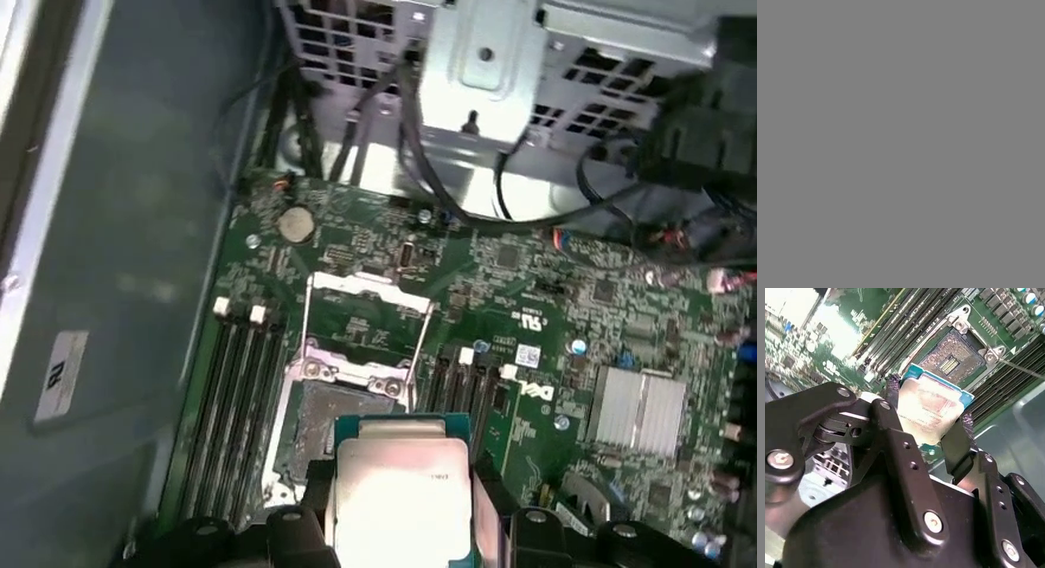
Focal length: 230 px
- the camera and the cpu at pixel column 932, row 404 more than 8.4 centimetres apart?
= yes
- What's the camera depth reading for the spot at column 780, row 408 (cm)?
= 7.8
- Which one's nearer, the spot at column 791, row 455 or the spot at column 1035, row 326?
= spot at column 791, row 455
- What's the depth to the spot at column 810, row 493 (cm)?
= 25.0
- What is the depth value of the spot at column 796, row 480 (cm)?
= 6.1
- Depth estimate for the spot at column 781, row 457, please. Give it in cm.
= 6.2
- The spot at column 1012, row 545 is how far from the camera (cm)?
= 6.8
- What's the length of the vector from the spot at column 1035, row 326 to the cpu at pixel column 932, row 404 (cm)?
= 16.0
